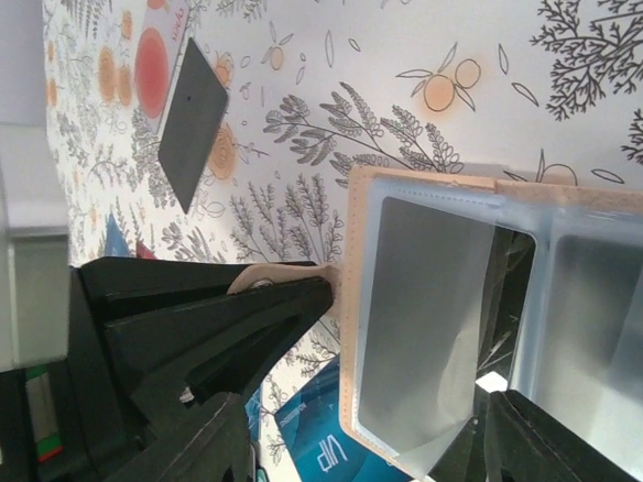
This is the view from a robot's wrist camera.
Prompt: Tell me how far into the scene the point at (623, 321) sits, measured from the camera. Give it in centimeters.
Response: 10.2

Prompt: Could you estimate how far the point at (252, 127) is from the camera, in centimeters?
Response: 22.4

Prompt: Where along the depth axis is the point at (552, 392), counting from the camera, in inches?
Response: 4.6

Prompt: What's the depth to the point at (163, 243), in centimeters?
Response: 32.4

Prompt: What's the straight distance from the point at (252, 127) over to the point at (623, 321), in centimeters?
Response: 17.3

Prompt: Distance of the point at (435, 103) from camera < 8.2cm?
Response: nope

